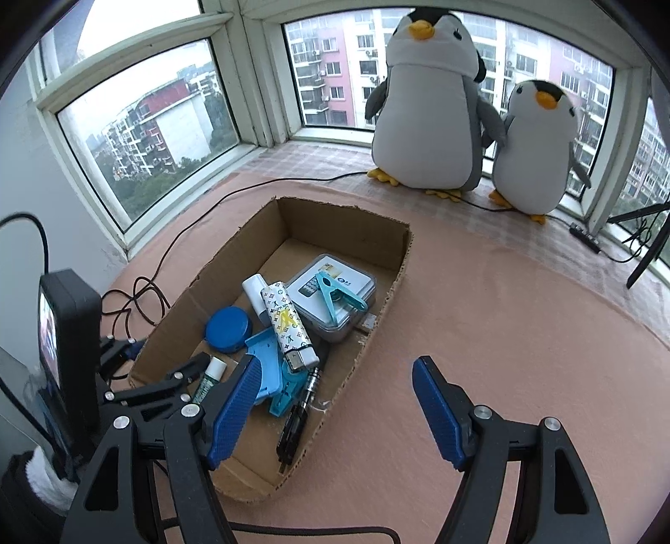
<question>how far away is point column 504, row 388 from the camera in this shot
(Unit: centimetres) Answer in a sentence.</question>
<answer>The distance between the lens and point column 504, row 388 is 18.1 cm.</answer>
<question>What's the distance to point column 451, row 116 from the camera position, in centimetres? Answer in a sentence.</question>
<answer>From where the picture was taken, point column 451, row 116 is about 27.3 cm away.</answer>
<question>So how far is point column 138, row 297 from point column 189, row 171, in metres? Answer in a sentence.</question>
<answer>The vector from point column 138, row 297 to point column 189, row 171 has a length of 0.315 m.</answer>
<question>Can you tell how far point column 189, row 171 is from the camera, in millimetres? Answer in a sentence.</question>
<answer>The camera is separated from point column 189, row 171 by 481 mm.</answer>
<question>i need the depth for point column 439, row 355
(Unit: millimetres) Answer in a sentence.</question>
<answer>In camera coordinates, point column 439, row 355 has a depth of 214 mm.</answer>
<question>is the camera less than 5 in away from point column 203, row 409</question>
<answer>yes</answer>
